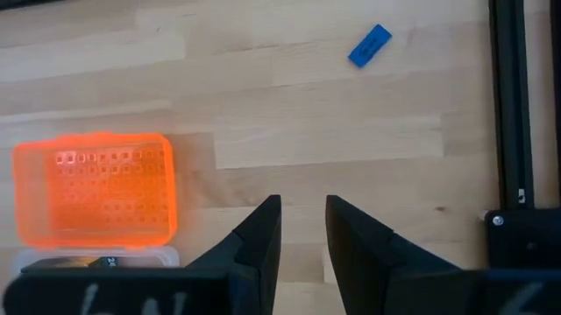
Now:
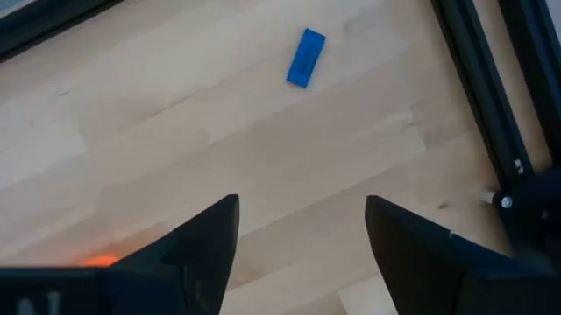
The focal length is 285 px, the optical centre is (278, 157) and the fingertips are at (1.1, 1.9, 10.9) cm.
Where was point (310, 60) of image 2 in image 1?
[372, 48]
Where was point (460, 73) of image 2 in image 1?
[496, 101]
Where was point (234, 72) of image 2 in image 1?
[310, 38]
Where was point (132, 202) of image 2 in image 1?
[198, 109]
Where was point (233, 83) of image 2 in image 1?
[306, 47]
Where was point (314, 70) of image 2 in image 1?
[372, 58]
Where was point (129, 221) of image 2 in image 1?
[189, 122]
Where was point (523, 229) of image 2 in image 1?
[505, 251]
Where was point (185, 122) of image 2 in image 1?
[260, 63]
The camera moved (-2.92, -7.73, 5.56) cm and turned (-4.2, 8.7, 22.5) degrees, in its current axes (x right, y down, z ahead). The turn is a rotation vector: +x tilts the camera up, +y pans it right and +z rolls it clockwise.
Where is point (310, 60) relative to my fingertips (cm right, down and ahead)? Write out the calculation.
In image 1: (372, 48)
Lens distortion: small
Corrected for the turn = (372, 48) rotated by (4.2, -8.7, -22.5) degrees = (277, 7)
Shift in y = 7 - 60 = -53 px
Pixels from centre = 7 - 157 = -150 px
Depth = (focal length * move down - pixels from centre * move ahead) / shift = (285 * (-7.73) - (-150) * 5.56) / (-53) = (-2203.05 - (-834)) / (-53) = -1369.05 / (-53) = 25.8 cm
Right of the camera = (x - centre x) * depth / focal length = (310 - 278) * 25.8 / 285 = 2.9 cm
Down from the camera = (y - centre y) * depth / focal length = (60 - 157) * 25.8 / 285 = -8.8 cm
Offset = (right, down, depth) - fingertips = (2.9, -8.8, 25.8) - (1.1, 1.9, 10.9) = (1.8, -10.7, 14.9) cm
Between the fingers? no
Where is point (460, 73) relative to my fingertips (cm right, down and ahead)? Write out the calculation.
In image 1: (496, 101)
Lens distortion: small
Corrected for the turn = (496, 101) rotated by (4.2, -8.7, -22.5) degrees = (402, 19)
Shift in x = 402 - 460 = -58 px
Pixels from centre = 402 - 278 = 124 px
Depth = (focal length * move right - pixels from centre * move ahead) / shift = (285 * (-2.92) - 124 * 5.56) / (-58) = (-832.2 - 689.44) / (-58) = -1521.64 / (-58) = 26.2 cm
Right of the camera ~ 17.0 cm
Down from the camera ~ -7.8 cm
Offset = (right, down, depth) - fingertips = (17.0, -7.8, 26.2) - (1.1, 1.9, 10.9) = (15.9, -9.7, 15.3) cm
Between the fingers? no
